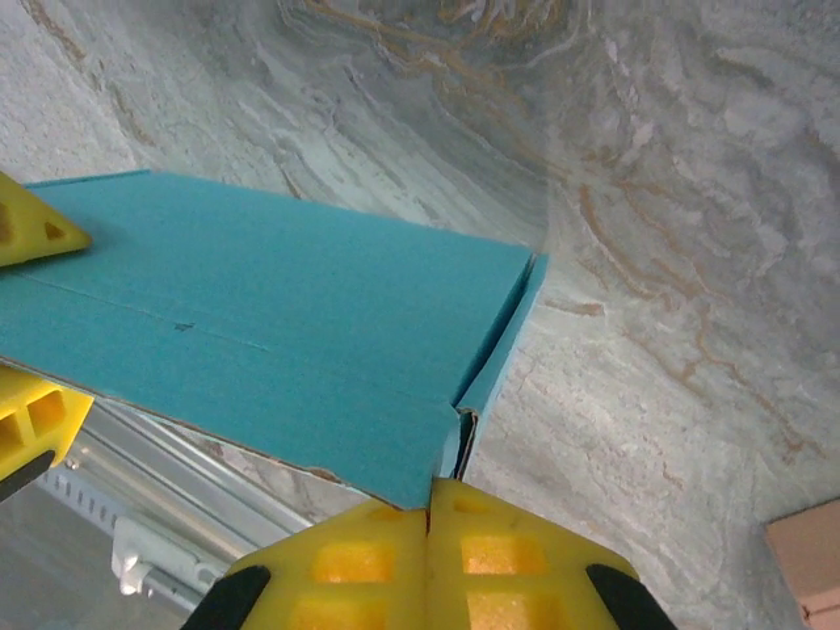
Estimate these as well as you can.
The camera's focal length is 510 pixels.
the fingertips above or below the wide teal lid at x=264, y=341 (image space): Below.
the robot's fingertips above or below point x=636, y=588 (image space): Above.
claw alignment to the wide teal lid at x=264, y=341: Left 35 mm, up 19 mm.
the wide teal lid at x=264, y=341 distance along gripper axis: 30 mm.
